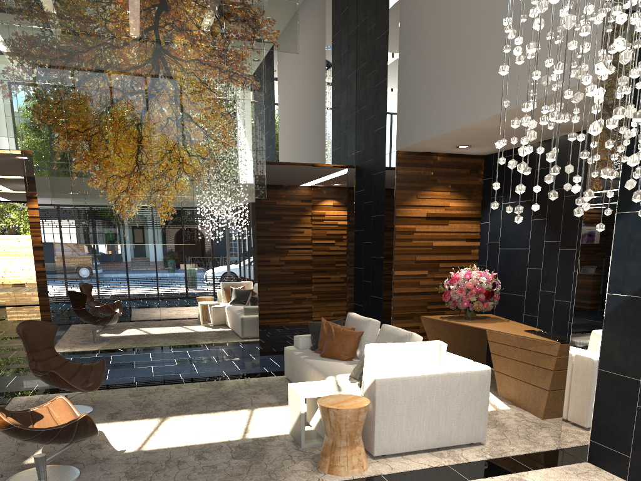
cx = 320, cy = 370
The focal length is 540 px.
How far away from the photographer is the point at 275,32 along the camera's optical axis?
6461 millimetres

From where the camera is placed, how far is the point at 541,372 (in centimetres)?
527

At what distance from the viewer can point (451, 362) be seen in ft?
14.9

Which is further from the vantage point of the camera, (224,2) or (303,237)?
(303,237)

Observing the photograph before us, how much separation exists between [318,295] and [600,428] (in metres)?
7.89

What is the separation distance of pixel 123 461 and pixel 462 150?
5.46 metres

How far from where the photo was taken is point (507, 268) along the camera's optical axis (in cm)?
689

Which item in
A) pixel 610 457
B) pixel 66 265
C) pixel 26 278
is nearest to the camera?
pixel 610 457

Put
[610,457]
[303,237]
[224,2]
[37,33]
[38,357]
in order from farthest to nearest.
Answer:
1. [303,237]
2. [224,2]
3. [37,33]
4. [38,357]
5. [610,457]

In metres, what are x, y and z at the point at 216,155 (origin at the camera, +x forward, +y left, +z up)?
(6.55, 1.26, 2.60)

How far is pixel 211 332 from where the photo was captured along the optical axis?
25.9 feet

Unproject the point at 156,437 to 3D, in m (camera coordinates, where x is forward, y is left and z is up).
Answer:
(4.73, 1.44, -0.59)

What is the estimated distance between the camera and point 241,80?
6455 millimetres

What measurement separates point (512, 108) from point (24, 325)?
4978 mm

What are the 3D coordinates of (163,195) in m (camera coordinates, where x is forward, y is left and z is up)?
(6.45, 1.88, 2.09)

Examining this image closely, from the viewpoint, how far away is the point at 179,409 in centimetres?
553

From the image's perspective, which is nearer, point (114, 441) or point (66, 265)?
point (114, 441)

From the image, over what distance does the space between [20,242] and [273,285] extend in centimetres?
840

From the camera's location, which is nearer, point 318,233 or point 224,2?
point 224,2

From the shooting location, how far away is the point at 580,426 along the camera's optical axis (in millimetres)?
4222

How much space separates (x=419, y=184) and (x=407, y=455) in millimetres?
4115

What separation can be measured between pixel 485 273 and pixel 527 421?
7.18 feet

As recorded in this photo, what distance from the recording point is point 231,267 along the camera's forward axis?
7.79 m
